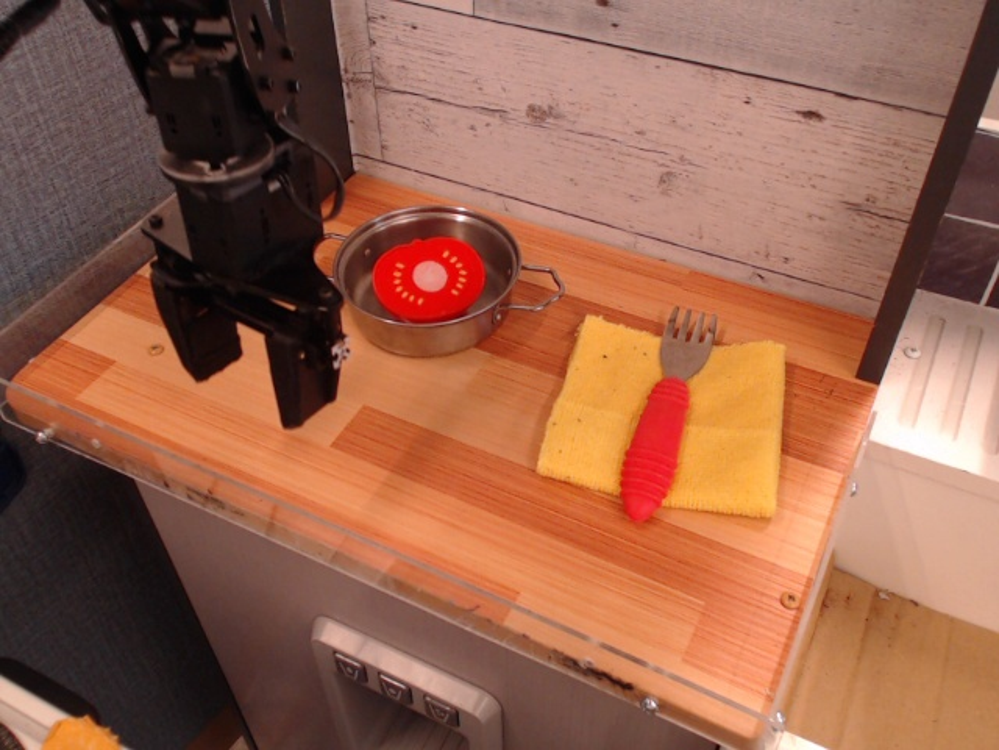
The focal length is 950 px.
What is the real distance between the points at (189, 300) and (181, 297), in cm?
0.6
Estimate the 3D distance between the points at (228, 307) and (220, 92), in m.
0.095
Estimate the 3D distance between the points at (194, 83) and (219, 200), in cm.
4.1
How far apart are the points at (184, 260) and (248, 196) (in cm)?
4.8
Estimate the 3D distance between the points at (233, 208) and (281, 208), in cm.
2.4
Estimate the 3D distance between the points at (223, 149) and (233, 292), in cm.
7.2
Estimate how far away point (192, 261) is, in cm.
36.5
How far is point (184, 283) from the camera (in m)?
0.385
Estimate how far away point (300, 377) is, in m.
0.361
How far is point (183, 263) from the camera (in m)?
0.386
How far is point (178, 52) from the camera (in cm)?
32.0
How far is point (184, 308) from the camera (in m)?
0.390
